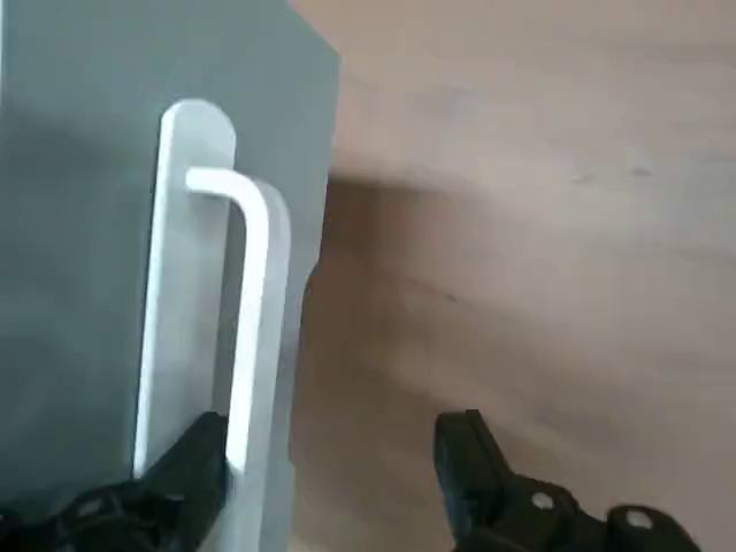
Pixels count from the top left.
**Given the spot at pixel 323,405 and the spot at pixel 522,340, return the one closer to the camera.**
the spot at pixel 522,340

**How far does the camera sit from the spot at pixel 683,474?**
30.2 centimetres

**Please report the distance between the lens and the spot at pixel 554,50.**
32.1 centimetres

**Which would the camera see as farther away: the spot at pixel 520,38 or the spot at pixel 352,40?**
the spot at pixel 352,40

